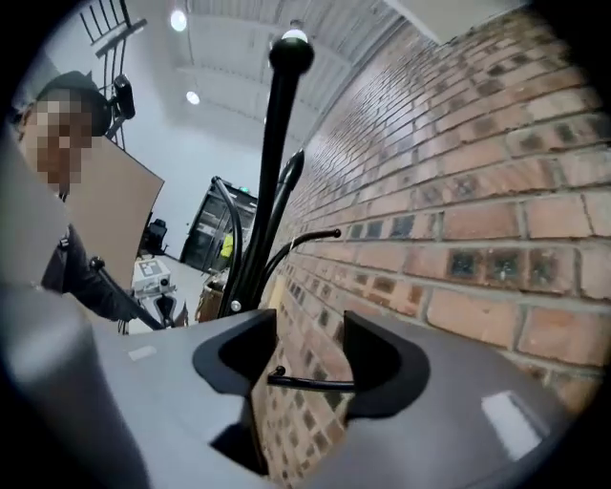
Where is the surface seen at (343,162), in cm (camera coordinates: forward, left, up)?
(64.8, -17.1, 38.8)

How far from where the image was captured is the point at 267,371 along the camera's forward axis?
20.26 inches

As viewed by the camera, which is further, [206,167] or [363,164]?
[206,167]

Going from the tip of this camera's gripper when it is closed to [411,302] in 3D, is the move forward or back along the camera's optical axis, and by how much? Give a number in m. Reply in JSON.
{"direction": "forward", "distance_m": 0.076}

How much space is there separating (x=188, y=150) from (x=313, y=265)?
20.439 feet

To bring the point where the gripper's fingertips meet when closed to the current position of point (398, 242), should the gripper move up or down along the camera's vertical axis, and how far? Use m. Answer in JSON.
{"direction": "up", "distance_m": 0.052}

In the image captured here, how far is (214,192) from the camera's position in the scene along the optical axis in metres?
4.35

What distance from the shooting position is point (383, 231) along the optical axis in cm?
29.1

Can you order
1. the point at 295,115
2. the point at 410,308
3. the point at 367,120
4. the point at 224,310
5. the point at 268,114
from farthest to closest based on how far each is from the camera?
the point at 295,115
the point at 367,120
the point at 410,308
the point at 224,310
the point at 268,114

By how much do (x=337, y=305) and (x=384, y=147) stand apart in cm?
48.6

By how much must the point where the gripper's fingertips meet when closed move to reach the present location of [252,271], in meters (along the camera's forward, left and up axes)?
(0.050, 0.056, 0.019)

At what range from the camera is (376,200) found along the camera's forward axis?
34.6 centimetres

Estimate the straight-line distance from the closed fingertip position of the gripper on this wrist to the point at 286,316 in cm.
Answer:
54.3

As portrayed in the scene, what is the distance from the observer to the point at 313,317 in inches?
15.74

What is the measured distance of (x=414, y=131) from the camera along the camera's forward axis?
0.27 meters

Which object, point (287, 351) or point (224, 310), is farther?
point (287, 351)

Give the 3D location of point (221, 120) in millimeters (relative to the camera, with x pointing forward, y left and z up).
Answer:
(3984, 3275, 4544)

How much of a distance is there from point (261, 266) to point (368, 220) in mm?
292

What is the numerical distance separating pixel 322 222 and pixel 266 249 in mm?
477

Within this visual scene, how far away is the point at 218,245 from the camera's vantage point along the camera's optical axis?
14.995ft

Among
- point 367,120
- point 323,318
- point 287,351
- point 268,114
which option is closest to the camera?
point 268,114

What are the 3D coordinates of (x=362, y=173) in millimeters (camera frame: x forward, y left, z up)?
(453, -186, 236)

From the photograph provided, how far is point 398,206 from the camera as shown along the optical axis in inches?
10.71

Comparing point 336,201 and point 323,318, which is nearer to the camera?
point 323,318

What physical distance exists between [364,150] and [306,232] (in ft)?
1.52

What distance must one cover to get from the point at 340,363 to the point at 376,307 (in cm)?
14.6

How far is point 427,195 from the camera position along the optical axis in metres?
0.21
